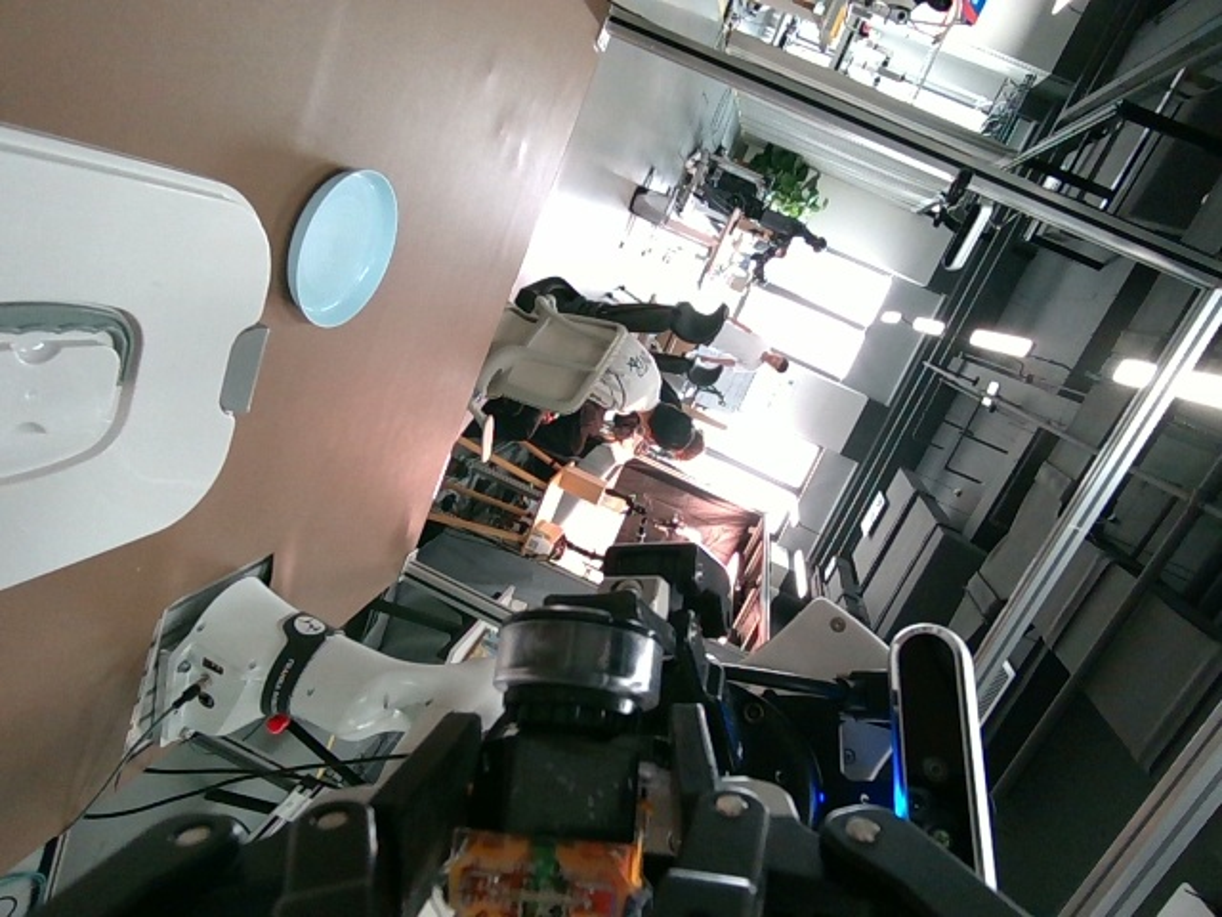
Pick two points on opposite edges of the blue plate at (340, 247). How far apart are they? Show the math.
True size: about 18.0 cm
Edge pixels: (315, 324), (366, 170)
Size in pixels = sqrt((366 - 315)^2 + (324 - 170)^2) = 162 px
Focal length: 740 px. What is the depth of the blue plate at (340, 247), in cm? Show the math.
Distance = focal length * true size / size in pixels = 740 * 18.0 / 162 = 82.2 cm
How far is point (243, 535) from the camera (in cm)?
91.2
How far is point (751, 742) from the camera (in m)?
0.263
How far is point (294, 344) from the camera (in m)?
0.840
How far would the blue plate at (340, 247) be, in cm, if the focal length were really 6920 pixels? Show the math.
Distance = focal length * true size / size in pixels = 6920 * 18.0 / 162 = 768.9 cm
